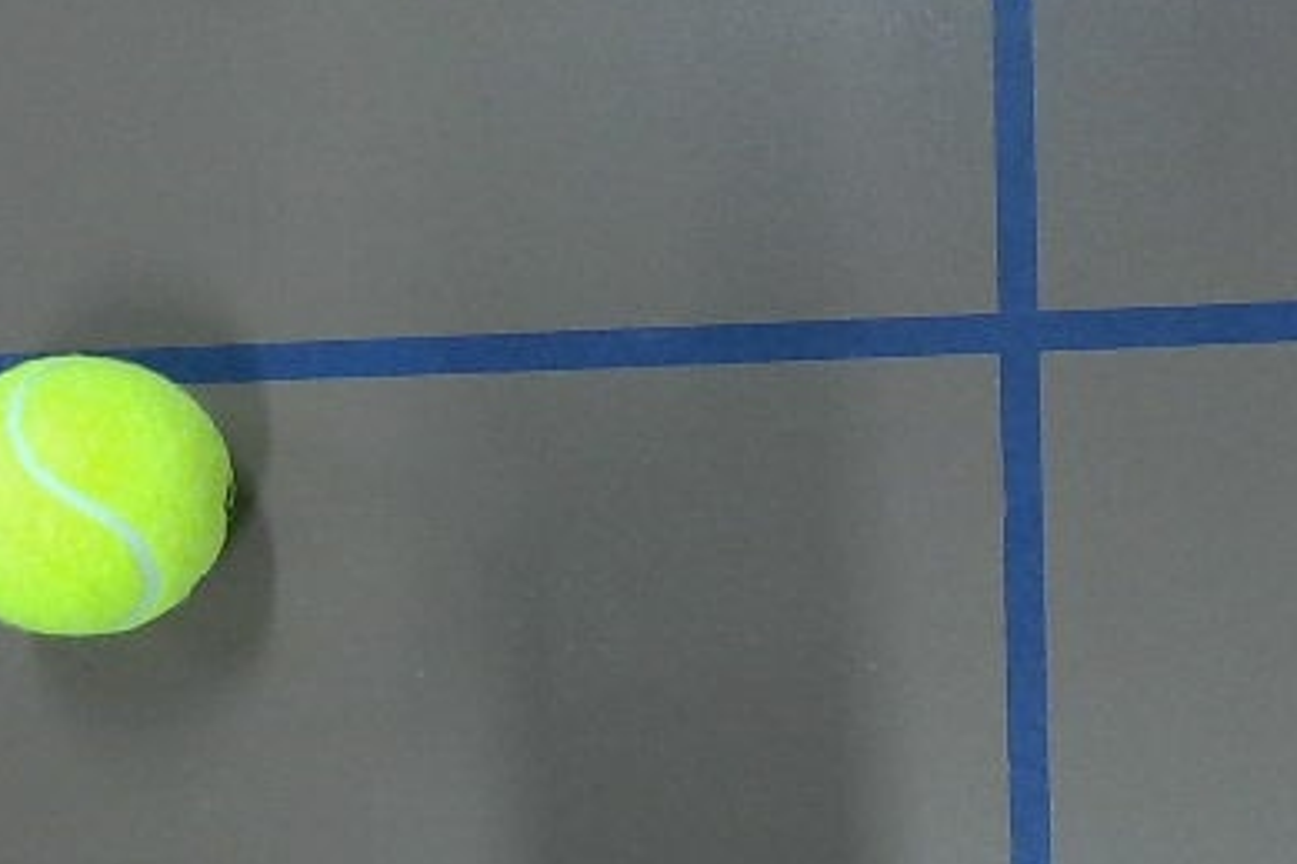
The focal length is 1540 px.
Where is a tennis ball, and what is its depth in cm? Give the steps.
Location: (81, 468)
Edge pixels: (76, 358), (76, 635)
Span in pixels = 635 - 358 = 277 px
Actual span ~ 6.5 cm
Distance = focal length * actual span / span in pixels = 1540 * 6.5 / 277 = 36.1 cm
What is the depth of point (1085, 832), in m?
0.38
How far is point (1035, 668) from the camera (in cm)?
38.5
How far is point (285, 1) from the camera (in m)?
0.41
